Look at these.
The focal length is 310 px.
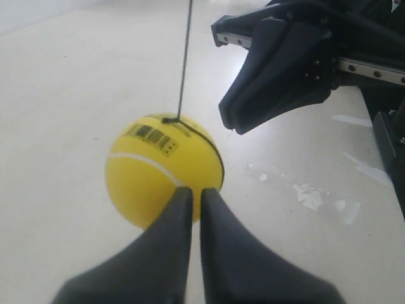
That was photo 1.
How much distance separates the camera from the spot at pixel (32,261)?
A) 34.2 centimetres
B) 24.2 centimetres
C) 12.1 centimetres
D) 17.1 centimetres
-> B
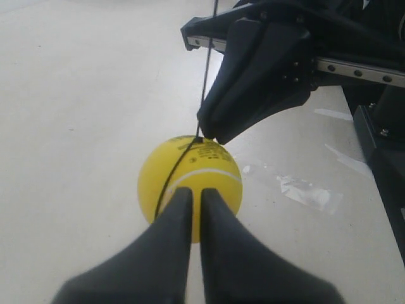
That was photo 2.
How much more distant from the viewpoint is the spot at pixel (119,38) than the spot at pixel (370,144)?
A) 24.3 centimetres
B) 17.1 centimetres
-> A
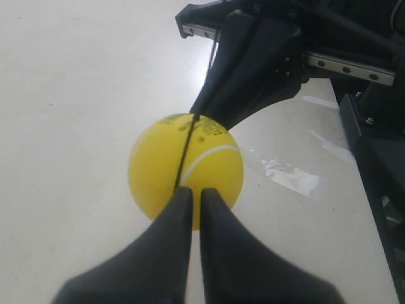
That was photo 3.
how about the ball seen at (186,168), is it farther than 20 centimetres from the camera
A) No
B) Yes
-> A
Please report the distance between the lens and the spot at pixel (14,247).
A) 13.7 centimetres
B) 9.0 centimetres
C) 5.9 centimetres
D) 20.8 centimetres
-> D
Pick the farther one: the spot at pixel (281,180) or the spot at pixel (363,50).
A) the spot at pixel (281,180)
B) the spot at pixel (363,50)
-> A
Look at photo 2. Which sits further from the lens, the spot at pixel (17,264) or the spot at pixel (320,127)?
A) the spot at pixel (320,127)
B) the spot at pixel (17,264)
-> A
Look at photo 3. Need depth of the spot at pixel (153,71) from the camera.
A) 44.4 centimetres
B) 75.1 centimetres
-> A
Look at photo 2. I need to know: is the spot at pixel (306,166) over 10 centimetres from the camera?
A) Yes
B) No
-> A
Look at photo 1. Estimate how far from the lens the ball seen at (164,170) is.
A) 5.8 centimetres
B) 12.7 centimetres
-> B
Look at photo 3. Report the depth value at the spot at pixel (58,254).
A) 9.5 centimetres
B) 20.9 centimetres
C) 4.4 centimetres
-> B
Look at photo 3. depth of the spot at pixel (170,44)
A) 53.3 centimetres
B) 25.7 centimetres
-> A
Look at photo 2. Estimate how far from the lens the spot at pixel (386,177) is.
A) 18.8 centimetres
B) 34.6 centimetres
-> B
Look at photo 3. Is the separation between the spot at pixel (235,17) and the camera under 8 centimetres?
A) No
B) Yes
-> A
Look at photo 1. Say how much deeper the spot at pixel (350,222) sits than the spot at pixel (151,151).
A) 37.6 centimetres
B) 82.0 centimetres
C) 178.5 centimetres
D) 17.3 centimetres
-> D
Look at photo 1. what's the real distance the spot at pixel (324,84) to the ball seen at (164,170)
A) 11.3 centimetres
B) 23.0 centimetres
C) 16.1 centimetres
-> A
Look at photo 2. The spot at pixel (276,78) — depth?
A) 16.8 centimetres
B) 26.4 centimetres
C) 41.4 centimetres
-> A
